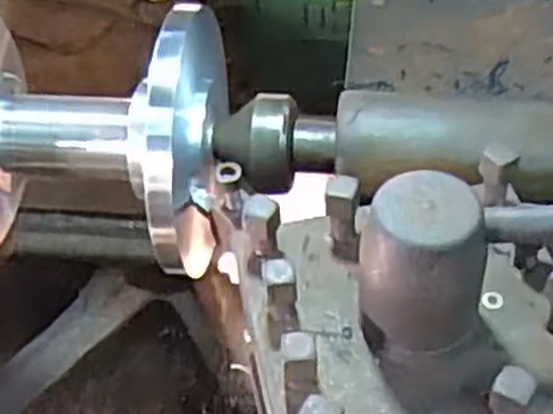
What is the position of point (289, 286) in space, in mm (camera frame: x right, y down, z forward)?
(6, 33, 364)

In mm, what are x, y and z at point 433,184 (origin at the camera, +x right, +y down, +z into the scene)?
(61, -9, 334)

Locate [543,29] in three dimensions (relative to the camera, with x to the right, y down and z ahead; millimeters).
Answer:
(253, -168, 818)

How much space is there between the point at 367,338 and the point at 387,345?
0.012m

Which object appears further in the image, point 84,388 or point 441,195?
point 84,388

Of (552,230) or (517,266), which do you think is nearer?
(552,230)

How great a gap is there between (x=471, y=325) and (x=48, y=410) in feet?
1.908

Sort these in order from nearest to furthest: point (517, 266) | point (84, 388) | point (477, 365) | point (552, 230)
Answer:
1. point (552, 230)
2. point (477, 365)
3. point (517, 266)
4. point (84, 388)

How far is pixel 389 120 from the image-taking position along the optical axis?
1.606ft

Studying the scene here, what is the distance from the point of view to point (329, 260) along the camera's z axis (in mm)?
397

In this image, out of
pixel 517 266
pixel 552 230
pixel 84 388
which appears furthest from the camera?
pixel 84 388

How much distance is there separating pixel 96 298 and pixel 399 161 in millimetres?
446

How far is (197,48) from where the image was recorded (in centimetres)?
50.6

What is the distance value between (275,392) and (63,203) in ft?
1.751

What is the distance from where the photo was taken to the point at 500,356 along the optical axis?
1.164 ft

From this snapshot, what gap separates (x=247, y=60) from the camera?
6.902 ft

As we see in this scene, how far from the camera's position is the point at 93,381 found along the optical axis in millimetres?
880

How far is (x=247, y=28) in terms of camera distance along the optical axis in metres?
2.051

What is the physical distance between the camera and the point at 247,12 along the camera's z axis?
200.6cm

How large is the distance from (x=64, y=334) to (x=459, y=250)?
0.583 metres

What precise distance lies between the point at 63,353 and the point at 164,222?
1.267 feet

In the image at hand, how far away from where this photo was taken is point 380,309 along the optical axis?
13.45 inches
